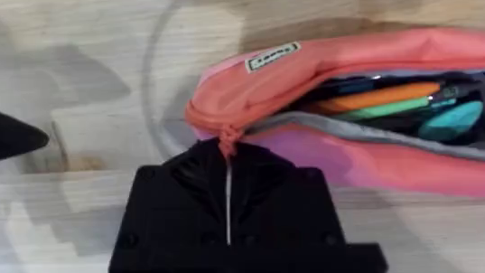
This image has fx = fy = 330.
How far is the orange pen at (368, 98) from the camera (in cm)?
20.5
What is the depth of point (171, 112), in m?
0.267
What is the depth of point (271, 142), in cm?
18.8
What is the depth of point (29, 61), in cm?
26.5
